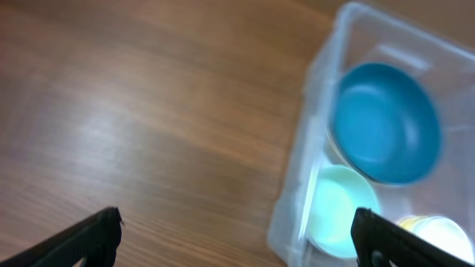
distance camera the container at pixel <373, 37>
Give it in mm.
380 mm
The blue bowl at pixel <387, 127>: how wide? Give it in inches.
6.7 in
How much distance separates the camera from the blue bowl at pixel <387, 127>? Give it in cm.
42.9 cm
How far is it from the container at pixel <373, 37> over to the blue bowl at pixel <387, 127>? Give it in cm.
15.8 cm
